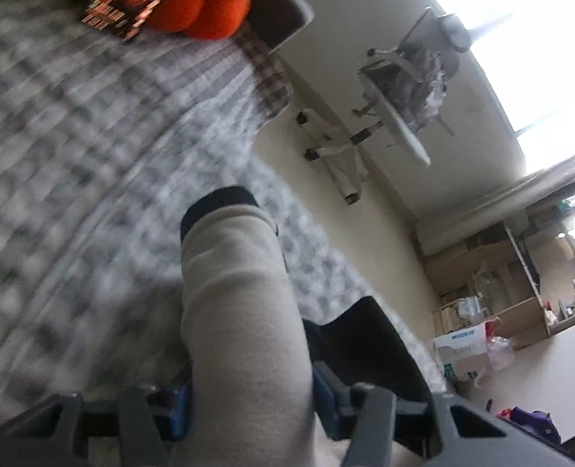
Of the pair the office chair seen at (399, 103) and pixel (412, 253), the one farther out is pixel (412, 253).
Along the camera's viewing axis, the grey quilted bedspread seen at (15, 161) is 0.179 meters out.
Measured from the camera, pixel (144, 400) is 0.084 meters away.
